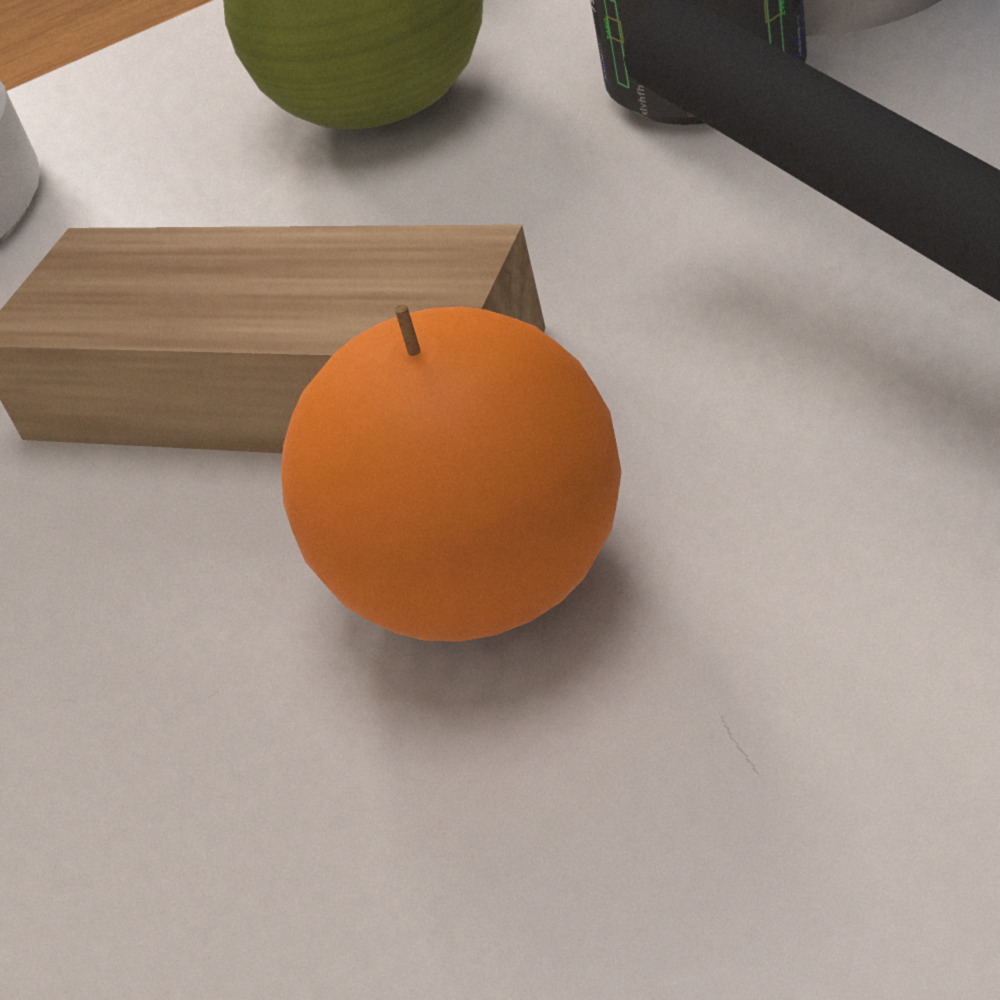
Operator: Work out which of the spot at <878, 581> and the block located at <225, 322> is closer to the camera.
Robot: Looking at the spot at <878, 581> and the block located at <225, 322>, what sits nearer the lens is the spot at <878, 581>.
Operator: Of the spot at <371, 168> and the spot at <84, 53>, which sits deeper in the scene?
Robot: Comparing the spot at <84, 53> and the spot at <371, 168>, the more distant object is the spot at <84, 53>.
Operator: ok so the spot at <785, 537> and the spot at <69, 326>, which one is further away from the camera in this shot
Robot: In this photo, of the spot at <785, 537> and the spot at <69, 326>, the more distant one is the spot at <69, 326>.
Operator: I'd like the distance from the camera to the spot at <593, 418>.
Robot: Relative to the camera, the spot at <593, 418> sits at a depth of 11.3 inches.
